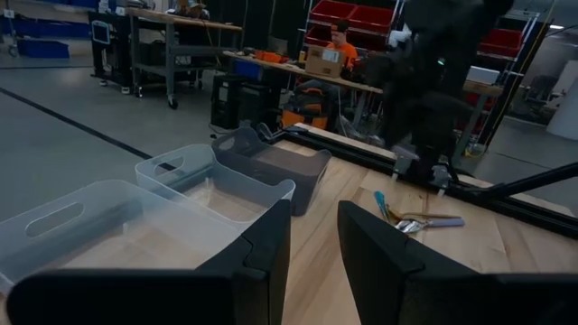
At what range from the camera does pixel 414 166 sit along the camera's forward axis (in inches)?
27.12

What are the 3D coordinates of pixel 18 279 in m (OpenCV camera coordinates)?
(-0.277, 0.116, 0.295)

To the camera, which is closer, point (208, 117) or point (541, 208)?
point (541, 208)

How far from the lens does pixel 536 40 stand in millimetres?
3218

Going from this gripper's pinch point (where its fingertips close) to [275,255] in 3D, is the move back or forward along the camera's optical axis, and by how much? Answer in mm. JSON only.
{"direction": "back", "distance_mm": 43}

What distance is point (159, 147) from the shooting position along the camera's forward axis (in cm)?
252.1

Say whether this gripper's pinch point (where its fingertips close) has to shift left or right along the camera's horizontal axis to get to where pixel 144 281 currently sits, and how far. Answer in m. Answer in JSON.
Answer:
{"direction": "left", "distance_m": 0.027}

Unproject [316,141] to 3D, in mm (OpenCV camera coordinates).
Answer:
(69, -65, 798)

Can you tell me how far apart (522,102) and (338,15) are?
340.3 centimetres

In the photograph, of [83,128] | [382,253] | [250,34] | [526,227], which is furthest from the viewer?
[250,34]

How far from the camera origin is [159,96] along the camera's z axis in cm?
385.5

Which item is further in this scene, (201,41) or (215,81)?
(201,41)

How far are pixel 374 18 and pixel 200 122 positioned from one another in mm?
2584

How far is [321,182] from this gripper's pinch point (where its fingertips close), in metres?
0.49

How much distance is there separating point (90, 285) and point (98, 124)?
10.698 feet

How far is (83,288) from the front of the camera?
1.33 inches

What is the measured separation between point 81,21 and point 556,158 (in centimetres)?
741.3

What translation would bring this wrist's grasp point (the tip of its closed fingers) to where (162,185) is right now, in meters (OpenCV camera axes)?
(-0.176, 0.007, 0.266)

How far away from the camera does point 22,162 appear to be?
195.5cm

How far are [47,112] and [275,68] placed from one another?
2240 millimetres

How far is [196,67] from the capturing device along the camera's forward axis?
3.79m

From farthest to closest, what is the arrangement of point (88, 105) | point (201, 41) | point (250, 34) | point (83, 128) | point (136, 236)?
point (250, 34) → point (201, 41) → point (88, 105) → point (83, 128) → point (136, 236)

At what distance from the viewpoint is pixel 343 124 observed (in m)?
3.16

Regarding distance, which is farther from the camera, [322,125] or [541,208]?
[322,125]

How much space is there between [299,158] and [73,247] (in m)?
0.39

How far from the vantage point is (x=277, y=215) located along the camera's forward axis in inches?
3.54

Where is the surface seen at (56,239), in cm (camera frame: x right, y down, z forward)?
(-26.0, 8.3, 32.1)
